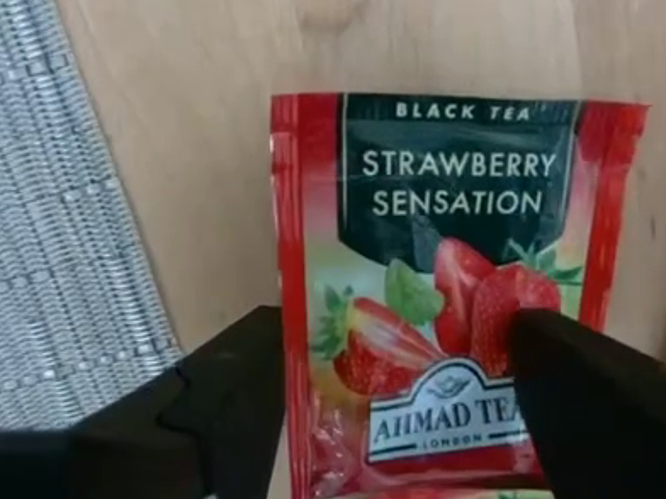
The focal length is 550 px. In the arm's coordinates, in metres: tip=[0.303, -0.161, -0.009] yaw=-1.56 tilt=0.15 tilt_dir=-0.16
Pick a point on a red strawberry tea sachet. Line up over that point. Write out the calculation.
Red strawberry tea sachet: at (451, 194)
Spot straight below the gripper: (398, 319)
Gap right in the image ~ 0.006 m
Gap up in the image ~ 0.027 m
Image right, in the arm's axes = (cos(yaw), sin(yaw)) = (cos(-1.56), sin(-1.56)) = (0.011, -1.000)
Image up, in the arm's axes = (-sin(yaw), cos(yaw)) = (1.000, 0.011)
Move = gap right * image right + gap up * image up = 0.006 * (0.011, -1.000) + 0.027 * (1.000, 0.011) = (0.027, -0.006) m
New position = tip + move = (0.303, -0.161) + (0.027, -0.006) = (0.330, -0.167) m
Length of the move = sqrt(0.027**2 + (-0.006)**2) = 0.028 m
Lined up before moving (within 0.02 m)? 0.028 >= 0.02, so no
